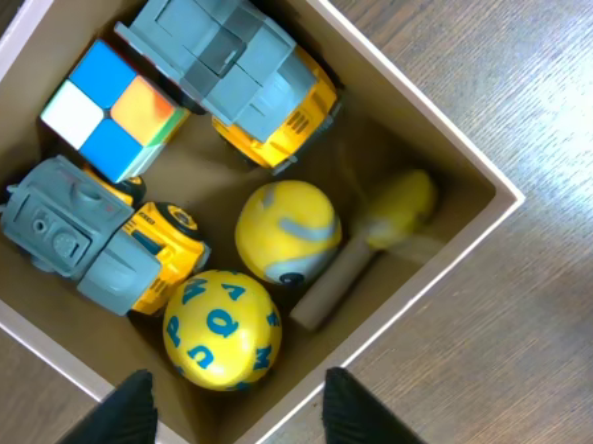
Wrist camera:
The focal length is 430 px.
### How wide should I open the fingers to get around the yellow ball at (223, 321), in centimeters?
5.9 centimeters, roughly.

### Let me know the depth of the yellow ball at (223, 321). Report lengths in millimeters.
The depth is 210 millimeters.

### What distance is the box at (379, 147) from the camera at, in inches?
Maybe 10.0 inches.

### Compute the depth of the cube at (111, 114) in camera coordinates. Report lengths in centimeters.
The depth is 21.1 centimeters.

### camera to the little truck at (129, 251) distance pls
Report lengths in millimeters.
Close to 211 millimeters.

